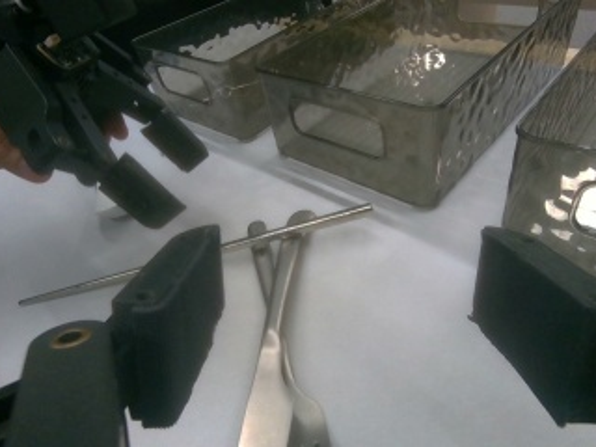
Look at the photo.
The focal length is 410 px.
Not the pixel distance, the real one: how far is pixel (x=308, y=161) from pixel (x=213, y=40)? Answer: 245 mm
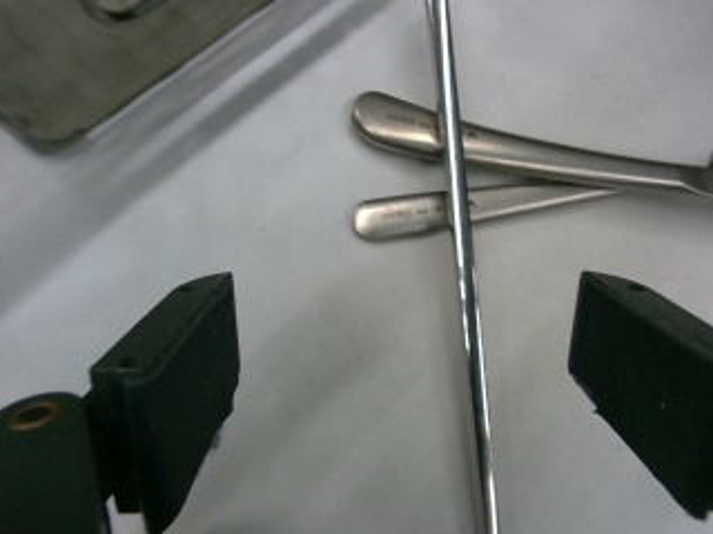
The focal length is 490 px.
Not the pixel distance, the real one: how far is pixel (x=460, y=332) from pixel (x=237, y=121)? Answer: 95 mm
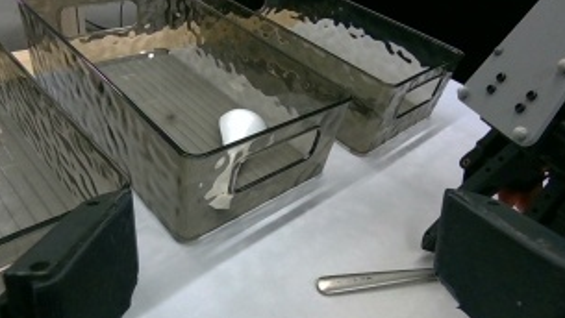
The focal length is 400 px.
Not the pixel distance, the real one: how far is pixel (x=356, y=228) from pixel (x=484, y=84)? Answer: 135 mm
